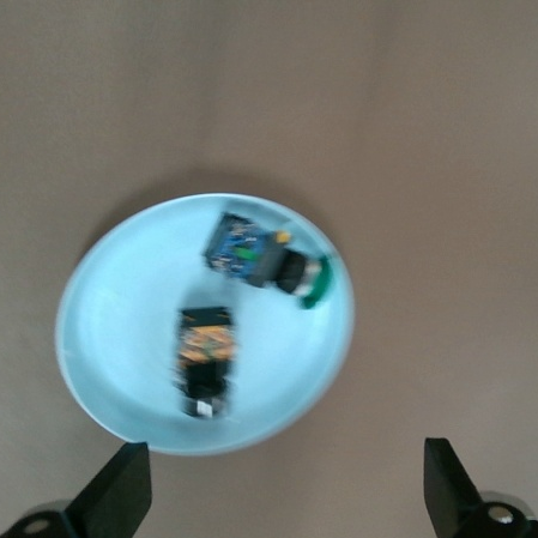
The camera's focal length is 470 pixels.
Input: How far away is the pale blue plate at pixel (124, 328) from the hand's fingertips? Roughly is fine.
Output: 18 centimetres
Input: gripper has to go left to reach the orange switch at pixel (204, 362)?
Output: yes
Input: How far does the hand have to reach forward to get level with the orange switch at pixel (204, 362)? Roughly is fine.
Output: 13 centimetres
